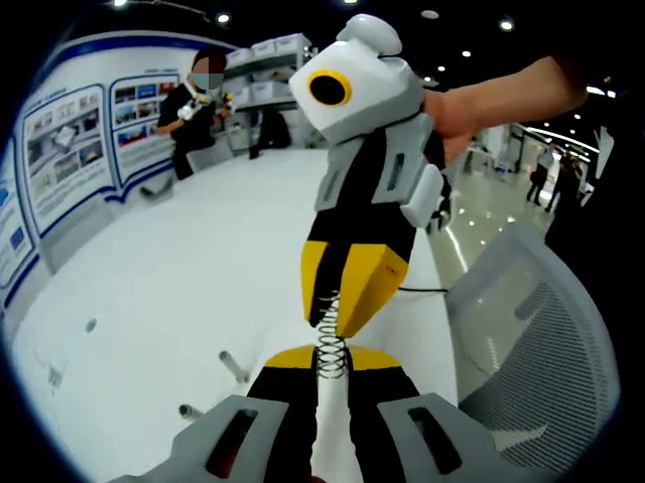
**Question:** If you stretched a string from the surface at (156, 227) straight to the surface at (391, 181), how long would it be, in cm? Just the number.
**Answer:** 68.1

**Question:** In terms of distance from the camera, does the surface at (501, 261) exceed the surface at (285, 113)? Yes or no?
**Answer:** no

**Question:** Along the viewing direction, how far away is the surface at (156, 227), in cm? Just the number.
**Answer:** 50.3

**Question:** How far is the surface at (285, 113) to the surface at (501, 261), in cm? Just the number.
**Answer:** 241.1

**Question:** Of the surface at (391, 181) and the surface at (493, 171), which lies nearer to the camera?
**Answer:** surface at (391, 181)

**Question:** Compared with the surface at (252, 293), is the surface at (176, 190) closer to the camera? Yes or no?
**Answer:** no

